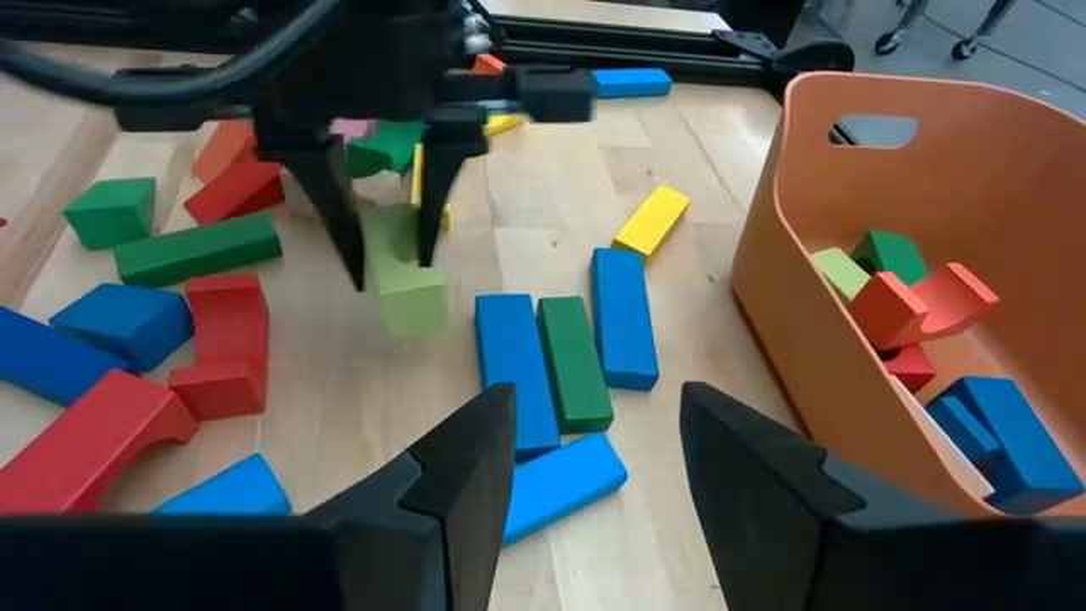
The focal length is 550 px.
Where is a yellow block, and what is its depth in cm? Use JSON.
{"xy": [647, 229], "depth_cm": 34.4}
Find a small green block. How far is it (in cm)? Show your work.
Position in the image: (409, 285)
Edges: (386, 206), (423, 333)
Span in the image = √((423 − 386)² + (333 − 206)²) = 132 px
Physical span ≈ 6.3 cm
Depth = focal length × physical span / span in the image = 550 × 6.3 / 132 = 26.2 cm
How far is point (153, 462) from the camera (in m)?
0.218
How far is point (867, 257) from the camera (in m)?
0.342
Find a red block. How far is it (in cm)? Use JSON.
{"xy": [129, 414], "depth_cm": 20.1}
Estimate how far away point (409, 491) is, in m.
0.064
